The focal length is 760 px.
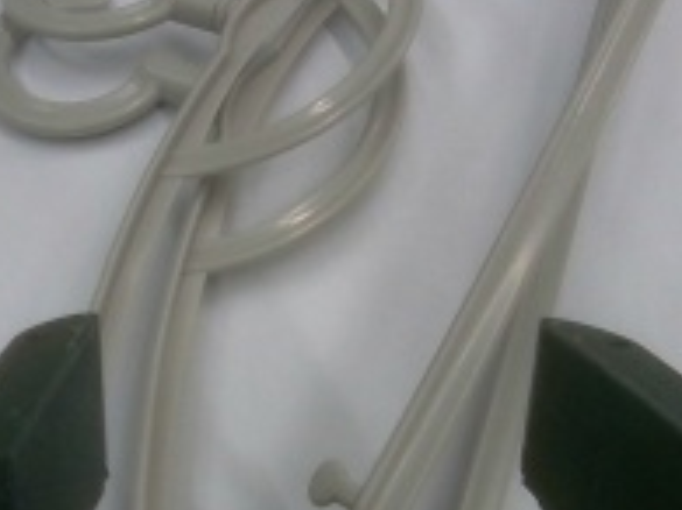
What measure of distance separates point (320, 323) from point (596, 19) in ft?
0.499

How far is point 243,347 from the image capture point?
0.199m

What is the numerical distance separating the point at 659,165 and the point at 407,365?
10.9 centimetres

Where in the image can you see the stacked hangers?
(278,158)

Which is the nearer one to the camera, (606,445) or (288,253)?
(606,445)

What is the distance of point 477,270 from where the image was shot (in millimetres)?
221

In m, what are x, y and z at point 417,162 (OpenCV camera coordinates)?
(0.023, -0.028, 0.239)

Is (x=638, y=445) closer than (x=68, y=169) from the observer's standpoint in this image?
Yes

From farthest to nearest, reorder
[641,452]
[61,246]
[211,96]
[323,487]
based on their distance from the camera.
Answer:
[211,96] → [61,246] → [323,487] → [641,452]

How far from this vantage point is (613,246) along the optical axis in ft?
0.764

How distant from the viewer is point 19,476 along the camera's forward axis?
0.210ft

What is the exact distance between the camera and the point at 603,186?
0.244m

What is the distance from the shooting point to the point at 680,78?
0.895ft

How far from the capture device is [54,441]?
74 millimetres

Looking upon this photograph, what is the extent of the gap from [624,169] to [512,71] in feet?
0.159

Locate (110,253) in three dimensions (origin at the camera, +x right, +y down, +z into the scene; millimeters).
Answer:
(-61, 0, 197)

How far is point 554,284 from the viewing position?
0.715 ft

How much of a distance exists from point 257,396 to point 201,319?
26 mm
